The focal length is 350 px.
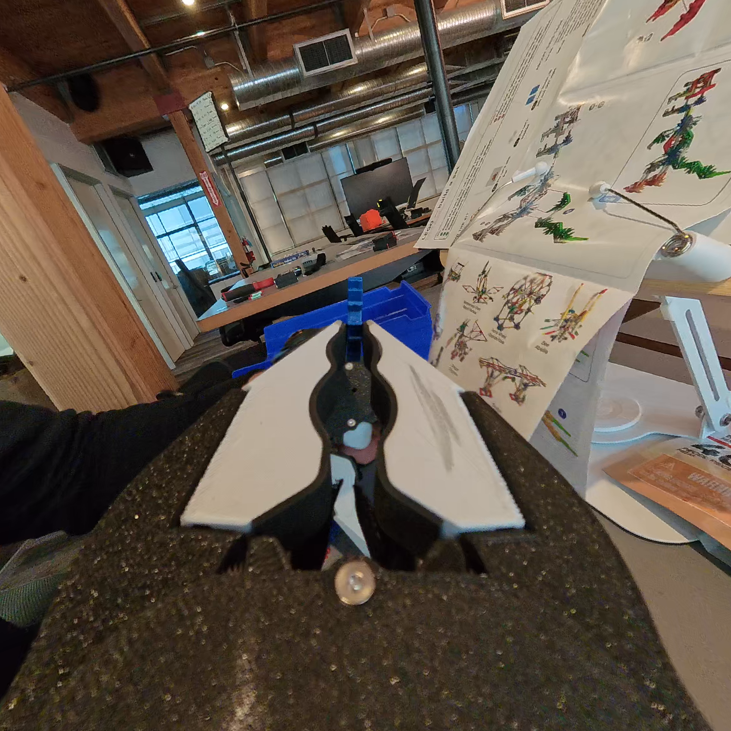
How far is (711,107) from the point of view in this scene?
18.5cm

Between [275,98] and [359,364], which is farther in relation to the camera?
[275,98]

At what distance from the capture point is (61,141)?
12.218ft

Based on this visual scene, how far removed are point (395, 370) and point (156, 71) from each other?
17.662 feet

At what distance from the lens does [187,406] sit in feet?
1.23

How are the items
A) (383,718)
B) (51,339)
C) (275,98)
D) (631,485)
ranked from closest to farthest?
(383,718) < (631,485) < (51,339) < (275,98)

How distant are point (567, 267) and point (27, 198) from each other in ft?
2.83

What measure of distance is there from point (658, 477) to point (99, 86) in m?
5.97

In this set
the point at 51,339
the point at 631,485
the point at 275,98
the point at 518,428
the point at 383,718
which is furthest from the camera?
the point at 275,98

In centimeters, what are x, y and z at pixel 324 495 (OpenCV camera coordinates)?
(-0.9, 2.7, 7.1)

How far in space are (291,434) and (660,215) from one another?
20.2cm

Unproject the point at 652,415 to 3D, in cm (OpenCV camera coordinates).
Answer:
(24.5, 4.2, 30.3)

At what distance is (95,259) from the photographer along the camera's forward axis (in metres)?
0.74

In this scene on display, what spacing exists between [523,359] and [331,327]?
0.412 ft

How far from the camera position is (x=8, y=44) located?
10.022ft

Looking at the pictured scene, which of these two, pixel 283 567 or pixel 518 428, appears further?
pixel 518 428

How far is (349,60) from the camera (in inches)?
155.44

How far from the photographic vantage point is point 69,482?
331 millimetres

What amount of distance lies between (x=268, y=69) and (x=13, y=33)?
225.6cm

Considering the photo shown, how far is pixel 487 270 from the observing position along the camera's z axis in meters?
0.26

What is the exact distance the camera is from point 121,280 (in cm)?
398.8

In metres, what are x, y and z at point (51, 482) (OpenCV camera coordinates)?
(-0.297, 0.110, 0.321)

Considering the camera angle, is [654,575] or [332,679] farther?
[654,575]
